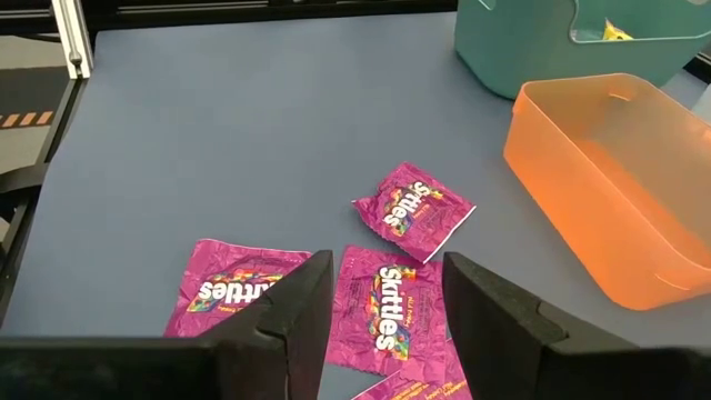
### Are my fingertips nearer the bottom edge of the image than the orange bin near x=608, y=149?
yes

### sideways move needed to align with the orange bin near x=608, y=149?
22.8 centimeters to the right

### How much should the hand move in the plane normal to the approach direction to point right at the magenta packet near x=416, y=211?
3.3 centimeters to the right, 4.8 centimeters down

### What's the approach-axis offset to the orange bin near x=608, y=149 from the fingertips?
24.3 centimeters

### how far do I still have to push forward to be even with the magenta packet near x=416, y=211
15.9 centimeters

